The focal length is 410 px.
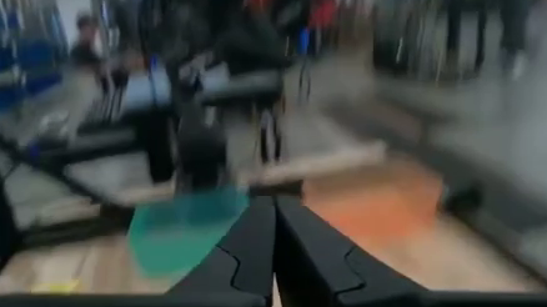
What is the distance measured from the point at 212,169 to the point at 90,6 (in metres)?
4.120

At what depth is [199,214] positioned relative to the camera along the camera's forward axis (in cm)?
68.5

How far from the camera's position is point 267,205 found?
9.8cm

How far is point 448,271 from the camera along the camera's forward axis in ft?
1.790

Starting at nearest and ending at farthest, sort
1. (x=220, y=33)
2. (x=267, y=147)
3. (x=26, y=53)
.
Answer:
(x=220, y=33), (x=267, y=147), (x=26, y=53)

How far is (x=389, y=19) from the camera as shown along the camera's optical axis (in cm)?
447.7

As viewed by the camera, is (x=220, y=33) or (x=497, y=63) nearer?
(x=220, y=33)

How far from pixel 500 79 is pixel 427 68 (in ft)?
2.452

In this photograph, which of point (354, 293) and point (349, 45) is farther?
point (349, 45)

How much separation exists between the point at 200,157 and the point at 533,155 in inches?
103.44

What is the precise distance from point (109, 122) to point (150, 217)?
568 millimetres

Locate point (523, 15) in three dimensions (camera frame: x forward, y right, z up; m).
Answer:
(4.316, 2.525, 1.403)

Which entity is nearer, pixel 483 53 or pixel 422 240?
pixel 422 240

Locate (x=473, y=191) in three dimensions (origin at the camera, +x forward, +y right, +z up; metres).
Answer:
(0.667, 0.311, -0.059)

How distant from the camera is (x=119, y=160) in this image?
109.2 cm

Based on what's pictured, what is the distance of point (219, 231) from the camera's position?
617mm

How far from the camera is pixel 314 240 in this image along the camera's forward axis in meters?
0.079

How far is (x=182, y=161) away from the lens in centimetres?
68.3

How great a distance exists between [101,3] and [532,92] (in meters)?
4.183

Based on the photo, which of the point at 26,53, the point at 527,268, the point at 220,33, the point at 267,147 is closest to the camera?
the point at 220,33

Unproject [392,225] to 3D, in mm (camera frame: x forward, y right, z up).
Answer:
(630, 176, -107)

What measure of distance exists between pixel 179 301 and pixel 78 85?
15.944 feet

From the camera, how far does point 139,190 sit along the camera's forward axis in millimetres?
855
